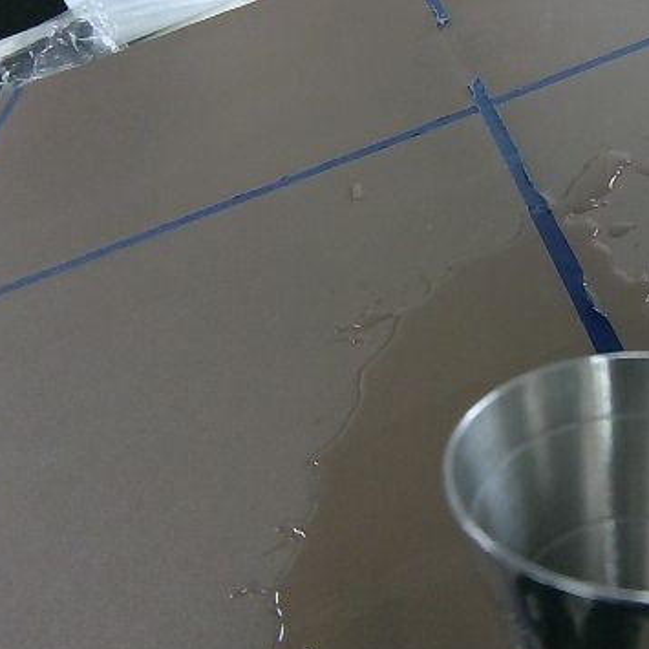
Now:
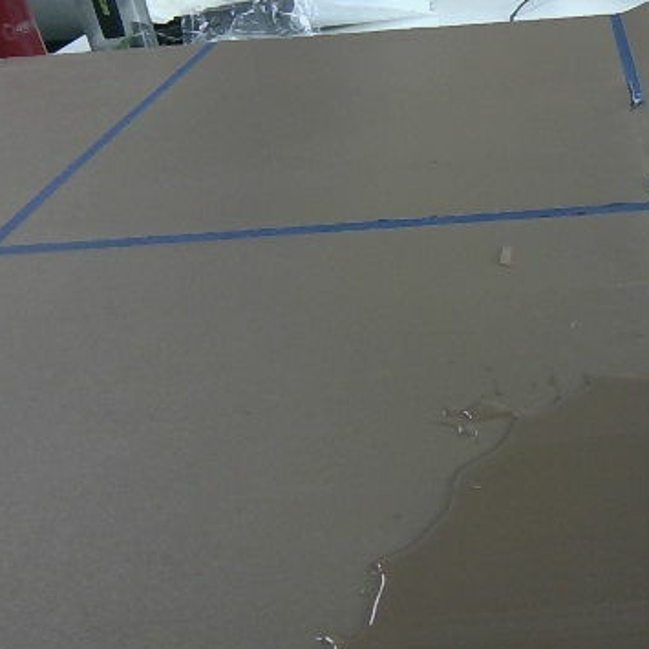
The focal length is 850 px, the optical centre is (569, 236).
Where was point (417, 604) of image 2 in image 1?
[352, 476]
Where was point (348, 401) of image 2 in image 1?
[250, 351]
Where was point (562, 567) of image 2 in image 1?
[461, 410]
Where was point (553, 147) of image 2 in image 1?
[375, 85]
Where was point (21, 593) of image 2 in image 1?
[13, 589]
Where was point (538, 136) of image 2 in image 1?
[359, 79]
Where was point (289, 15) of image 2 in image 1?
[91, 39]
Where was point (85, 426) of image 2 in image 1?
[20, 449]
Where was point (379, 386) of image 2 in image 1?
[273, 330]
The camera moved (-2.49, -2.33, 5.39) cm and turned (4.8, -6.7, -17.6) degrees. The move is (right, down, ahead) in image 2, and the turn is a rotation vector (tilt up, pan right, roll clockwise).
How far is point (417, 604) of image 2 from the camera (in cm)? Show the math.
Same point in image 1: (352, 476)
Lens distortion: small
Without the rotation = (352, 476) rotated by (-4.8, 6.7, 17.6) degrees = (378, 484)
Shift in y = 484 - 604 = -120 px
Pixels from centre = 484 - 236 = 248 px
Depth = (focal length * move down - pixels from centre * move ahead) / shift = (850 * (-2.33) - 248 * 5.39) / (-120) = (-1980.5 - 1336.72) / (-120) = -3317.22 / (-120) = 27.6 cm
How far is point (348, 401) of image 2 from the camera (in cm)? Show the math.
Same point in image 1: (250, 351)
Lens distortion: small
Without the rotation = (250, 351) rotated by (-4.8, 6.7, 17.6) degrees = (326, 333)
Shift in y = 333 - 401 = -68 px
Pixels from centre = 333 - 236 = 97 px
Depth = (focal length * move down - pixels from centre * move ahead) / shift = (850 * (-2.33) - 97 * 5.39) / (-68) = (-1980.5 - 522.83) / (-68) = -2503.33 / (-68) = 36.8 cm
